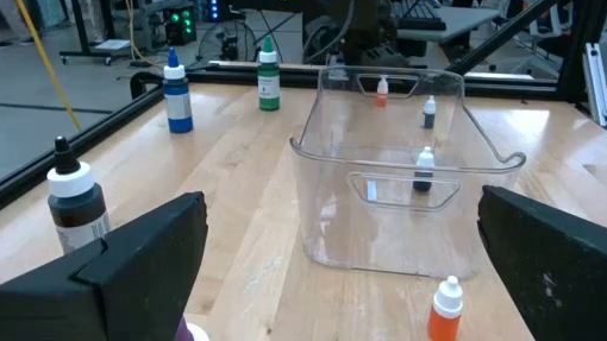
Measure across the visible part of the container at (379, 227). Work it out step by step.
Real span ≈ 14.4 cm
Edges: (294, 159), (513, 182)
Span in pixels = sqrt((513 - 294)^2 + (182 - 159)^2) = 220 px
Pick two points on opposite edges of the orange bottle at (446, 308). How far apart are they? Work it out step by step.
Real span ≈ 1.7 cm
Edges: (432, 306), (461, 311)
Span in pixels = sqrt((461 - 432)^2 + (311 - 306)^2) = 29 px
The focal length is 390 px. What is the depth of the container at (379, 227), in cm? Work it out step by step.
Distance from the camera = focal length * real span / span in pixels = 390 * 14.4 / 220 = 25.5 cm
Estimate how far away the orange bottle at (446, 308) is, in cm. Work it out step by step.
Distance from the camera = focal length * real span / span in pixels = 390 * 1.7 / 29 = 22.9 cm
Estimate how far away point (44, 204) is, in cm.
39.1
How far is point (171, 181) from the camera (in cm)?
43.0
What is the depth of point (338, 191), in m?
0.27
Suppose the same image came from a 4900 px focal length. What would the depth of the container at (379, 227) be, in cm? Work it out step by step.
Distance from the camera = focal length * real span / span in pixels = 4900 * 14.4 / 220 = 320.7 cm
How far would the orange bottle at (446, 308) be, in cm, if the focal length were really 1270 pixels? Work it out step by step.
Distance from the camera = focal length * real span / span in pixels = 1270 * 1.7 / 29 = 74.4 cm
